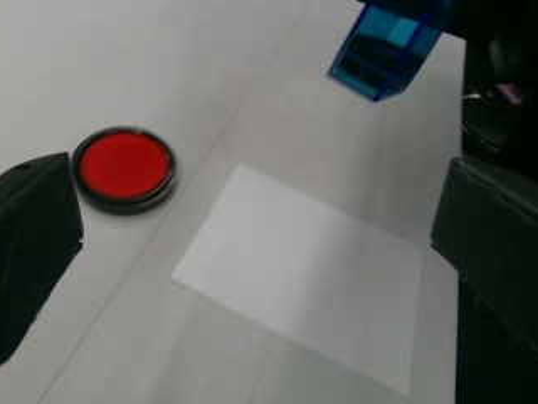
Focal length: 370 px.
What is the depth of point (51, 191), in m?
0.076
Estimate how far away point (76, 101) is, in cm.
28.4
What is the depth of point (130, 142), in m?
0.255
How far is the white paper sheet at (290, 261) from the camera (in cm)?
23.7
